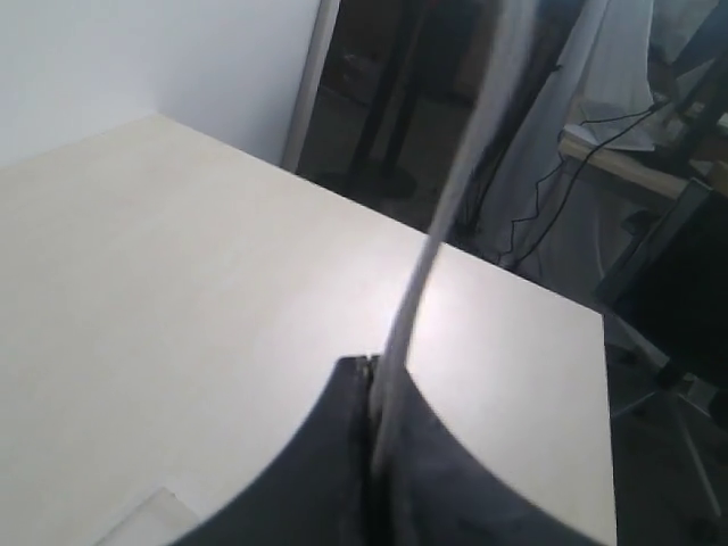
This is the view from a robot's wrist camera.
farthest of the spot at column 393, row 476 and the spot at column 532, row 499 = spot at column 532, row 499
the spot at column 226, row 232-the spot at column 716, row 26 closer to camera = spot at column 226, row 232
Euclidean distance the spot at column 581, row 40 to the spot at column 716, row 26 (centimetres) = 35
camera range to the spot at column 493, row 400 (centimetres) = 54
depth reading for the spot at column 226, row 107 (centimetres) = 103
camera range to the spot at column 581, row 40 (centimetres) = 170
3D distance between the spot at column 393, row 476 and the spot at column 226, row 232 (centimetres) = 60
